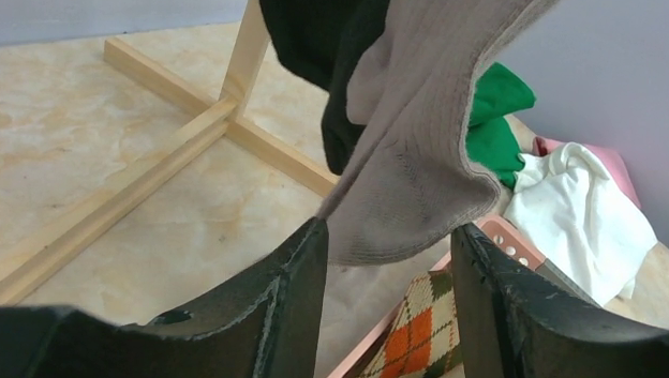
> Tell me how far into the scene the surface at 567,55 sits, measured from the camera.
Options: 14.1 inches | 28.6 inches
28.6 inches
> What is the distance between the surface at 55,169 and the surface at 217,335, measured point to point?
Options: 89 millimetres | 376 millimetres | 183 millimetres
376 millimetres
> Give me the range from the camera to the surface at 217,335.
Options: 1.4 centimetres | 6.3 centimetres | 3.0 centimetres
6.3 centimetres
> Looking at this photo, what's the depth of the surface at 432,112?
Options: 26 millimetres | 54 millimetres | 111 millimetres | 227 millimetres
111 millimetres
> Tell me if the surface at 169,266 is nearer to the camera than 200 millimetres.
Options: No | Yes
No
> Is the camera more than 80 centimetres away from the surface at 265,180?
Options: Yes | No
No
